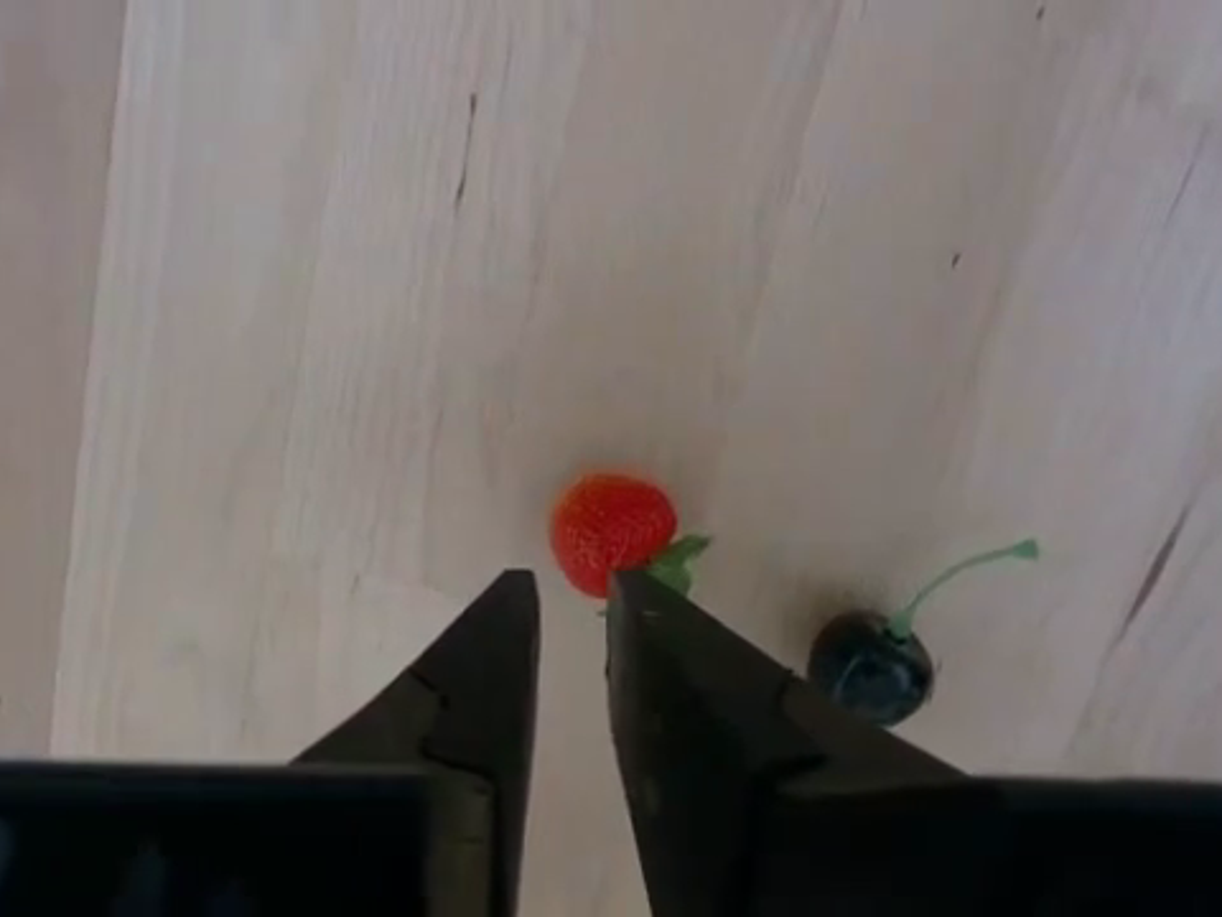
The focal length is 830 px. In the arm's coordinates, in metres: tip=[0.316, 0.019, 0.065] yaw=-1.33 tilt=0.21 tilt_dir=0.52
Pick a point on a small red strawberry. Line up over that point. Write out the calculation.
Small red strawberry: pixel (612, 531)
Going straight down, the gripper lands at: (558, 512)
Offset right in the picture ≈ 0.011 m
Offset up in the picture ≈ -0.003 m
Picture right, in the arm's axes = (cos(yaw), sin(yaw)) = (cos(-1.33), sin(-1.33)) = (0.238, -0.971)
Picture up, in the arm's axes = (-sin(yaw), cos(yaw)) = (0.971, 0.238)
Move = offset right · picture right + offset up · picture up = 0.011 · (0.238, -0.971) + (-0.003) · (0.971, 0.238) = (0.000, -0.011) m
Goal = tip + move = (0.316, 0.019) + (0.000, -0.011) = (0.316, 0.008) m
Distance to move = √(0.000² + (-0.011)²) = 0.011 m
Lined up before moving (within 0.02 m)? 0.011 < 0.02, so yes
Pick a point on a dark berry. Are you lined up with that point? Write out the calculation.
Dark berry: pixel (871, 666)
Going straight down, the gripper lands at: (558, 512)
Offset right in the picture ≈ 0.063 m
Offset up in the picture ≈ -0.029 m
Picture right, in the arm's axes = (cos(yaw), sin(yaw)) = (cos(-1.33), sin(-1.33)) = (0.238, -0.971)
Picture up, in the arm's axes = (-sin(yaw), cos(yaw)) = (0.971, 0.238)
Move = offset right · picture right + offset up · picture up = 0.063 · (0.238, -0.971) + (-0.029) · (0.971, 0.238) = (-0.013, -0.068) m
Goal = tip + move = (0.316, 0.019) + (-0.013, -0.068) = (0.303, -0.049) m
Distance to move = √((-0.013)² + (-0.068)²) = 0.069 m
Lined up (within 0.02 m)? 0.069 ≥ 0.02, so no
